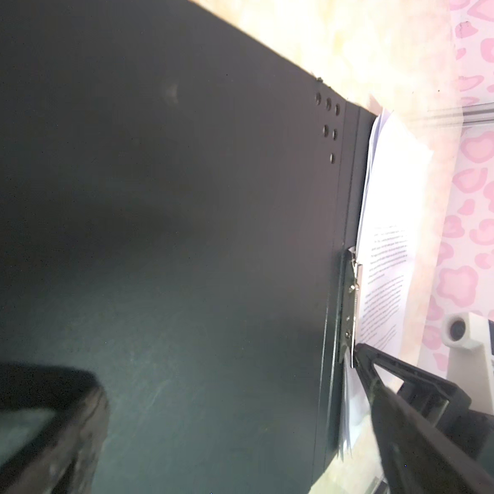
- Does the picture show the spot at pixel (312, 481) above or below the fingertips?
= below
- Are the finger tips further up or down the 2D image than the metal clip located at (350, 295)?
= down
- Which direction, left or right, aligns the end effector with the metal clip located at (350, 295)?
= right
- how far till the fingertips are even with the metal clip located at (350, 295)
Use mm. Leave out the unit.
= 138
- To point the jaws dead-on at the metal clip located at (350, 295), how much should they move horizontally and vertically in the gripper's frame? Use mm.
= right 102, down 63
